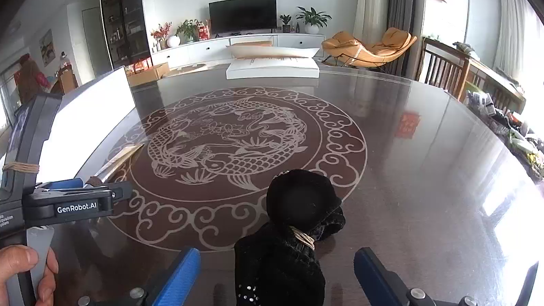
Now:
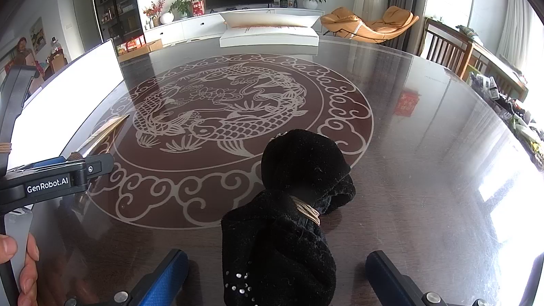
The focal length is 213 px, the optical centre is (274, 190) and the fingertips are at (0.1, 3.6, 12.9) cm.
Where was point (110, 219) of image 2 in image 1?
[128, 240]
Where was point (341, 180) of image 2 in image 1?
[332, 212]
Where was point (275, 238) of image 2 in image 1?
[277, 260]
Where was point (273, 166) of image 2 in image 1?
[277, 203]
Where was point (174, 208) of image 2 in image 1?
[191, 234]
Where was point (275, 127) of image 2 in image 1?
[278, 163]
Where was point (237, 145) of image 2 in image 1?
[245, 180]
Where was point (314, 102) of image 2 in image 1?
[313, 138]
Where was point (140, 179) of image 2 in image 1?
[158, 207]
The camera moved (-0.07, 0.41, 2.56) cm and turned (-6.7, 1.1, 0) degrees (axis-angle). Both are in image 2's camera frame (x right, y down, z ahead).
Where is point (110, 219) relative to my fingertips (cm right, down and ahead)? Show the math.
Same point in image 1: (128, 240)
Lens distortion: too large to triangulate
Estimated depth ≈ 12.9 cm
Right of the camera ≈ -12.9 cm
Down from the camera ≈ 2.3 cm
From the fingertips = (right, down, depth) - fingertips = (-12.9, 2.3, 12.9) - (0.1, 3.6, 12.9) = (-13.0, -1.3, 0.0) cm
Is that point where the fingertips would close? no
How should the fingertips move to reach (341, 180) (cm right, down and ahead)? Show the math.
Same point in image 1: (332, 212)
Lens distortion: small
With the camera's turn undone = (332, 212) rotated by (6.7, -1.1, 0) degrees = (327, 187)
Parallax in x = 327 - 341 = -14 px
Pixels from centre = 327 - 274 = 53 px
Depth = (focal length · move right - pixels from centre · move ahead) / parallax = (213 · (-0.07) - 53 · 2.56) / (-14) = (-14.91 - 135.68) / (-14) = -150.59 / (-14) = 10.8 cm
Right of the camera ≈ 3.6 cm
Down from the camera ≈ -0.6 cm
From the fingertips = (right, down, depth) - fingertips = (3.6, -0.6, 10.8) - (0.1, 3.6, 12.9) = (3.5, -4.2, -2.1) cm
Is that point where the fingertips would close? no
